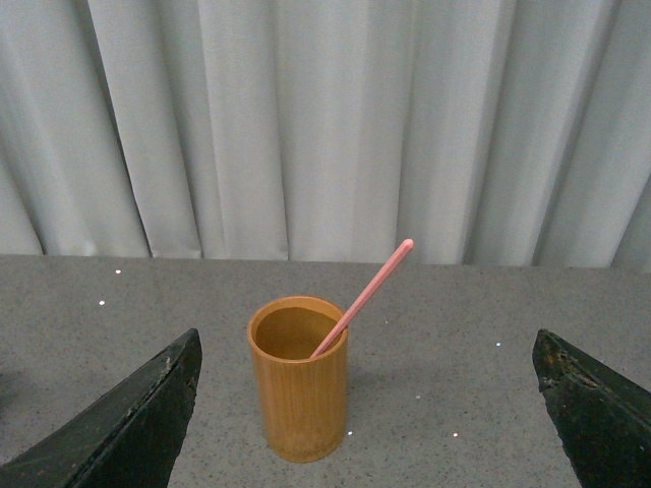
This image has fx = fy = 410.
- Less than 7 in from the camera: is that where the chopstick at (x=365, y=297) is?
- No
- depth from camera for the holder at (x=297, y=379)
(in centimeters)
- 30.0 cm
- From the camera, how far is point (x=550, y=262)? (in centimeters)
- 67.8 cm
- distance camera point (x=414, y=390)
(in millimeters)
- 423 mm
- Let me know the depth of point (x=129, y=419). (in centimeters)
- 6.9 cm
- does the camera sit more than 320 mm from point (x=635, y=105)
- Yes
